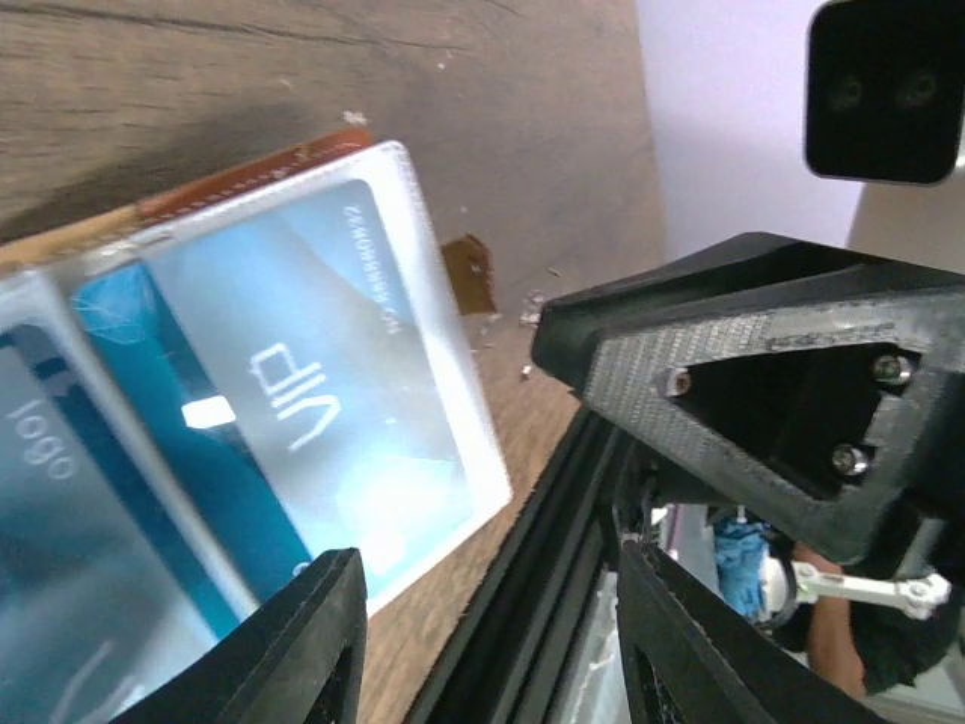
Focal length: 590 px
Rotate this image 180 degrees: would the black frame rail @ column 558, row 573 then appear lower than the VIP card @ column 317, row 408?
No.
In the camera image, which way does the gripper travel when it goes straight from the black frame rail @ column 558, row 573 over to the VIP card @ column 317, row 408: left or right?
Left.
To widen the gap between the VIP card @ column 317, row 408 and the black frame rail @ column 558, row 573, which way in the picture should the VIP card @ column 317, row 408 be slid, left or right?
Left.
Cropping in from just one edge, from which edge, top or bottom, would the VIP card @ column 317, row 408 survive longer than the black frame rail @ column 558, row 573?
Bottom.
